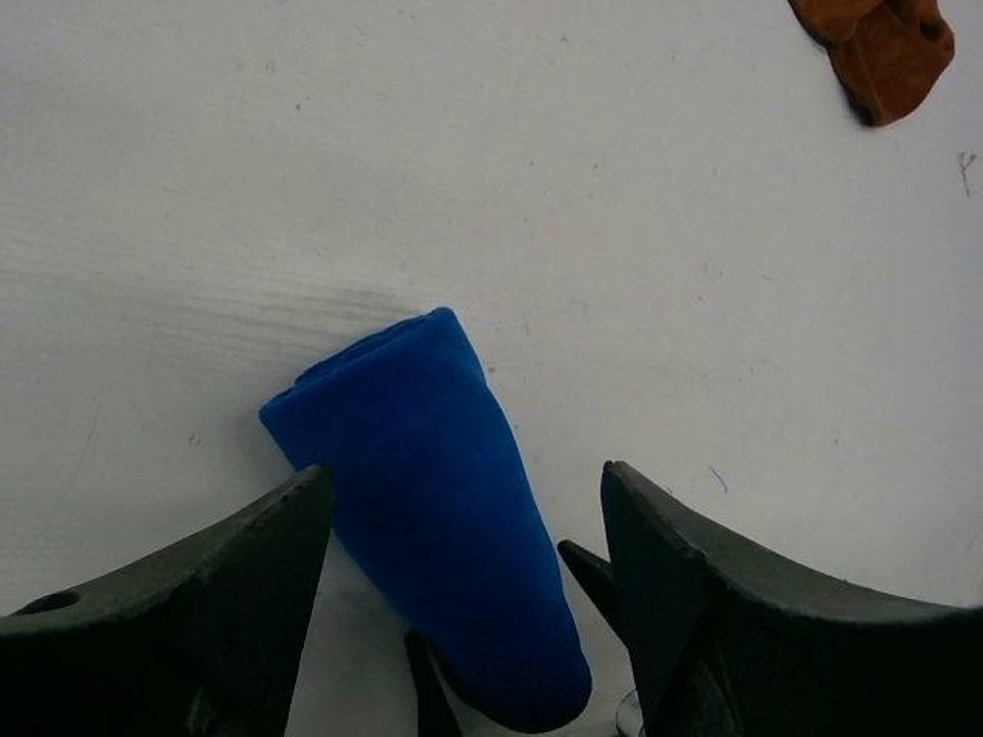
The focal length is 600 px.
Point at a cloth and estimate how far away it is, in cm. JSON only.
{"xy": [438, 521], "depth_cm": 21.8}
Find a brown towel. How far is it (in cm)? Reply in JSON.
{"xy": [888, 46], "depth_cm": 47.7}
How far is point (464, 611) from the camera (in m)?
0.223
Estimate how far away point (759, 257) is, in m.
0.408
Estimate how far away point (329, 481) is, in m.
0.148
